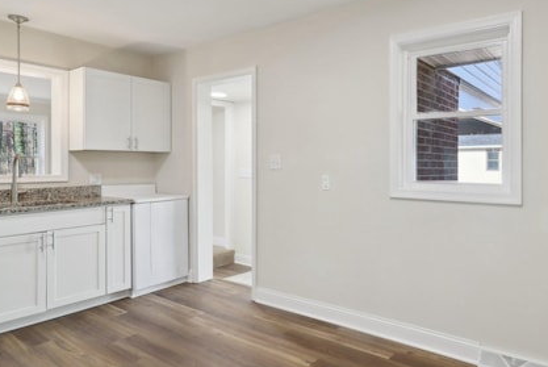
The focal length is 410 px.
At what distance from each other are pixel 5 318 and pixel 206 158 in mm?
2196

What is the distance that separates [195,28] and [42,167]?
2006 millimetres

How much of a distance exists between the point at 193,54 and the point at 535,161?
3.49 metres

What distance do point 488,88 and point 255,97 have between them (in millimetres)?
2027

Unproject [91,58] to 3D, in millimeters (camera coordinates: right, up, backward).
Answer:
(-1872, 1300, -4471)

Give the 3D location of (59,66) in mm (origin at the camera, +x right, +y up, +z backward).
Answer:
(-2072, 1149, -4252)

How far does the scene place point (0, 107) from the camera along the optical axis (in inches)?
156

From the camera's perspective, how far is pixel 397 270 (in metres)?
2.91

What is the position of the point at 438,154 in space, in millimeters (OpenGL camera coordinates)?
(1187, 208, -2836)

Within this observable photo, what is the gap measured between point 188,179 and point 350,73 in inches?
88.2

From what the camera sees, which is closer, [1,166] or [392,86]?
[392,86]

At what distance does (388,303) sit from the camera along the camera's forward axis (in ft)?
9.75

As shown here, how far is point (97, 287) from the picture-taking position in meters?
3.87

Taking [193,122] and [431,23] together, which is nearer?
[431,23]

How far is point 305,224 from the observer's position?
11.5 ft

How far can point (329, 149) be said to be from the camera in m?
3.31

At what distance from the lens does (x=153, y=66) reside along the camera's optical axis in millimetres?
4979

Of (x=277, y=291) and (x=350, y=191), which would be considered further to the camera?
(x=277, y=291)

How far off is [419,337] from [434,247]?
644 mm

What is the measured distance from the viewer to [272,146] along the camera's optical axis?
3.73 metres

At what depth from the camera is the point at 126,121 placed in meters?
4.44

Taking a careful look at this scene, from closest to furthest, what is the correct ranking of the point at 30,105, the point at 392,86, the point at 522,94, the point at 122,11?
1. the point at 522,94
2. the point at 392,86
3. the point at 122,11
4. the point at 30,105

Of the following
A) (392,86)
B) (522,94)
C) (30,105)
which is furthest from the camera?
(30,105)
